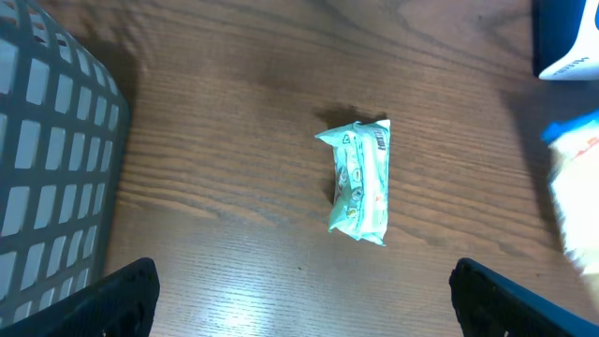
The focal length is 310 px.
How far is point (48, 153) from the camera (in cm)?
18.6
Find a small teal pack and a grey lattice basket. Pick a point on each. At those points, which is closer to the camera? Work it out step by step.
Small teal pack: pixel (358, 140), depth ≈ 28.1 cm
Grey lattice basket: pixel (63, 106), depth ≈ 19.4 cm
Compare the depths: 19.4 < 28.1
Answer: grey lattice basket
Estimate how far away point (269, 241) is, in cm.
31.3
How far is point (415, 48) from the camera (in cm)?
33.4
